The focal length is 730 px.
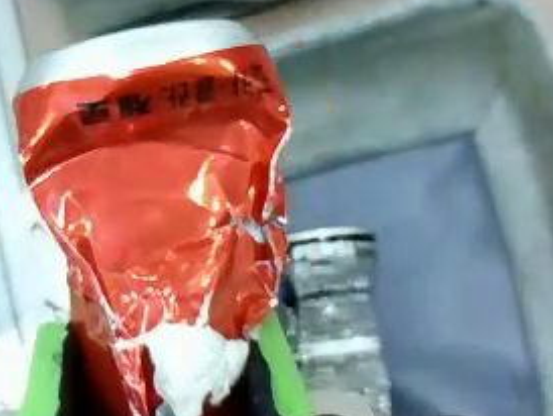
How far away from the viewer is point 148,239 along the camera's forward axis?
12.2 cm

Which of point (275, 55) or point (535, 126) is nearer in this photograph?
point (275, 55)

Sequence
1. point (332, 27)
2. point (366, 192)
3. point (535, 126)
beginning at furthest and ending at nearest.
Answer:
point (366, 192)
point (535, 126)
point (332, 27)

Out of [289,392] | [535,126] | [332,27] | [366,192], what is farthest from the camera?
[366,192]

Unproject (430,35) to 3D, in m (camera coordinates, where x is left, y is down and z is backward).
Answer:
(-0.071, -0.076, -0.323)

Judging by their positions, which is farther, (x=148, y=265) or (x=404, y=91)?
(x=404, y=91)

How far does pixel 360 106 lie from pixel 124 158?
252 millimetres

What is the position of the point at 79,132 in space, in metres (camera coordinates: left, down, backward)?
(0.033, -0.013, -0.121)

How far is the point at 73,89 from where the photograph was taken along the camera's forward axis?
12.0 cm

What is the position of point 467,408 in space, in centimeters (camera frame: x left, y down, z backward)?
(-9.9, 10.1, -36.0)

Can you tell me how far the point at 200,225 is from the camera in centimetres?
12.3

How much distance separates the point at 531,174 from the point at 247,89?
0.263 metres

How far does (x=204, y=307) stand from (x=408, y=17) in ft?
0.689

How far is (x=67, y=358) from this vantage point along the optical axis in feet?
0.429

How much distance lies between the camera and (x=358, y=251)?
1.083 ft

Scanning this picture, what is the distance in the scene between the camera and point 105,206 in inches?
4.79

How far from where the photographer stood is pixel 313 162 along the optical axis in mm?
375

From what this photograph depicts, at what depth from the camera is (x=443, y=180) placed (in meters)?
0.374

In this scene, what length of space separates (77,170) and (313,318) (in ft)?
0.733

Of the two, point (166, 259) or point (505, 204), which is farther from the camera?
point (505, 204)

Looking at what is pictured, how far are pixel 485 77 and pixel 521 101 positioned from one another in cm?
2.3

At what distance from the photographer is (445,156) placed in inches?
14.72

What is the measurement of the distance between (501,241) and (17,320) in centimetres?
36.7
